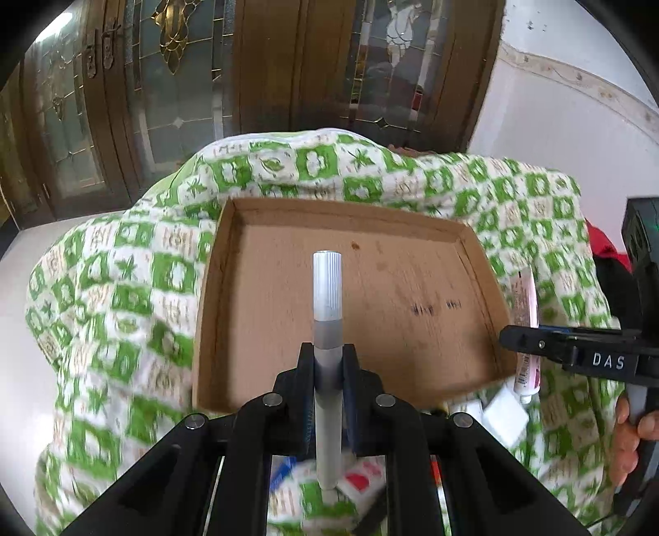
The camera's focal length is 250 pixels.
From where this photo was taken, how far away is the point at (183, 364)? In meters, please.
~0.184m

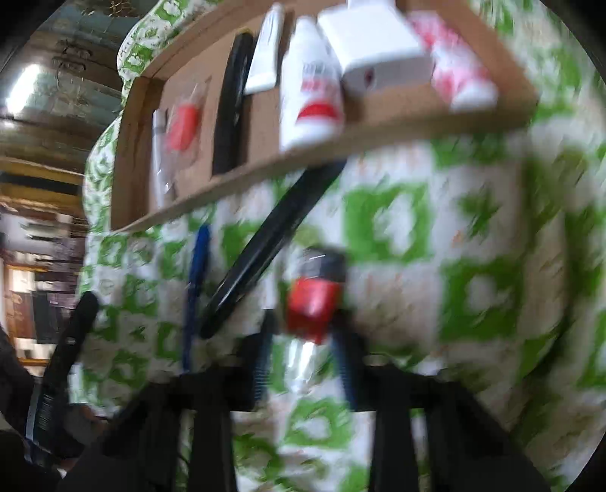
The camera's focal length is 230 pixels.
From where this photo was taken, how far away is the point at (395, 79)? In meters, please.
~0.084m

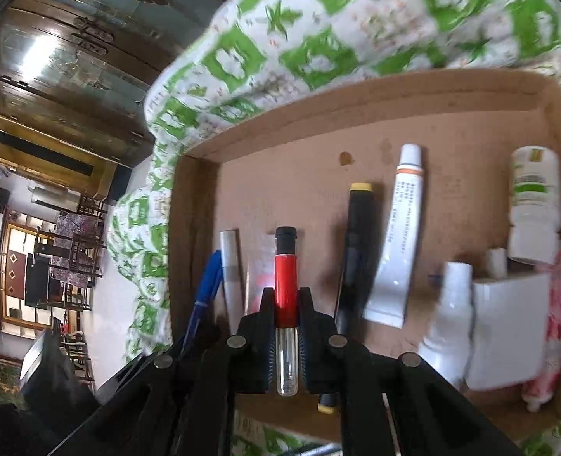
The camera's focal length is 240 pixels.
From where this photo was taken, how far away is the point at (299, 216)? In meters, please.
~0.162m

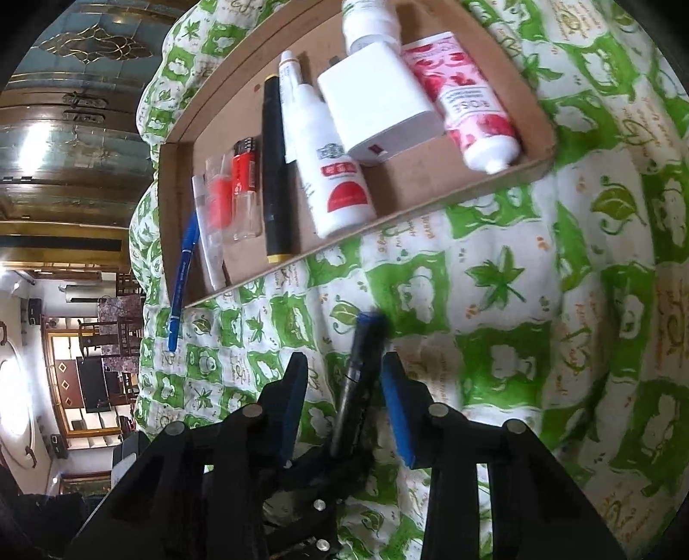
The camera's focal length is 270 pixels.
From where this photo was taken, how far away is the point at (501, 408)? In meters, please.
~0.092m

